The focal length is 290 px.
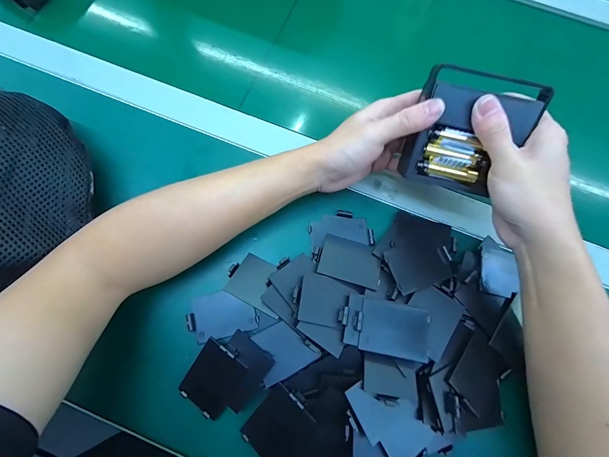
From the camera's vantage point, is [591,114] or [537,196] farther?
[591,114]

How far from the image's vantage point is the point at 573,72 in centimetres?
89.2

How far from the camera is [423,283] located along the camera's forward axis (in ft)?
0.94

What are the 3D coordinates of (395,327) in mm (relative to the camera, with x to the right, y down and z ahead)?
(83, 90, 266)

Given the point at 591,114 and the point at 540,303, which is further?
the point at 591,114

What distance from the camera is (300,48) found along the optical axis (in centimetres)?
102.0

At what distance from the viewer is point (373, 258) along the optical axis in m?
0.30

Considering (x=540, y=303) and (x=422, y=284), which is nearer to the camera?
(x=540, y=303)

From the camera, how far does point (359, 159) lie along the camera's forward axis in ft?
0.84

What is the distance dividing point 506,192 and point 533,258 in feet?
0.19

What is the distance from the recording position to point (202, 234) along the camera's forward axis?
0.853ft

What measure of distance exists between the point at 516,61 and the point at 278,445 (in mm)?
1148

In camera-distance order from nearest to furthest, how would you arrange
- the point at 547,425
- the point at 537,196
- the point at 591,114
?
the point at 537,196 → the point at 547,425 → the point at 591,114

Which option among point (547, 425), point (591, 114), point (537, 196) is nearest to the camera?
point (537, 196)

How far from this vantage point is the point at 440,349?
0.26m

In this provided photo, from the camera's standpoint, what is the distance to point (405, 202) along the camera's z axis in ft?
1.05

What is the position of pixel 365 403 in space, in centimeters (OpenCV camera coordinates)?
(5.2, 14.9, 24.9)

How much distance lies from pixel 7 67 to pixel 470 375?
664mm

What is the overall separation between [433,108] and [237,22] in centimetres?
94.5

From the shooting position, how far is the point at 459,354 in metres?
0.27

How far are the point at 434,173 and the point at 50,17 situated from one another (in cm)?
54.6

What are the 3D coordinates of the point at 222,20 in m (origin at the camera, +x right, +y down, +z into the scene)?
(-0.256, -0.645, 0.907)

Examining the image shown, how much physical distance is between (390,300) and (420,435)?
115 millimetres
